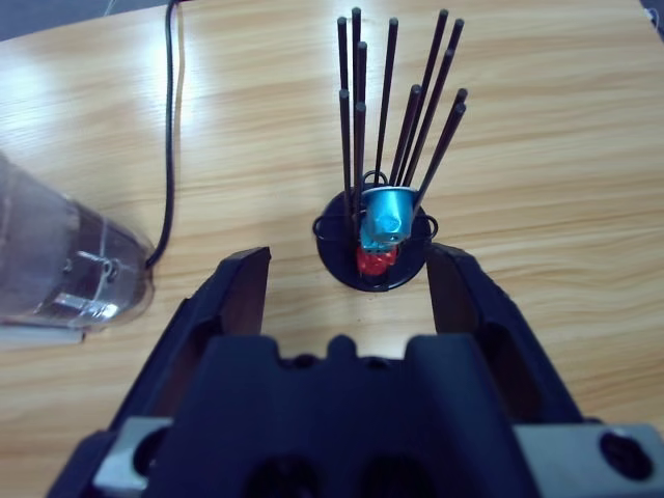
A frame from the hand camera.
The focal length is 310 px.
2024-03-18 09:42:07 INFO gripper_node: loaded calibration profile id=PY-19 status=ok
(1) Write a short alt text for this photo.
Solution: A dark robot gripper reaches toward a black holder with upright rods and colourful capsules on a table.
(2) Depth reading at the black capsule holder at x=338, y=252? [millimeters]
Solution: 293 millimeters
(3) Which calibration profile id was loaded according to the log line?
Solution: PY-19
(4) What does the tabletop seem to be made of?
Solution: Wood or a wood-look laminate
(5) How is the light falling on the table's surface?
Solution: Bright light reflects off the table as a whitish glare toward the upper left.
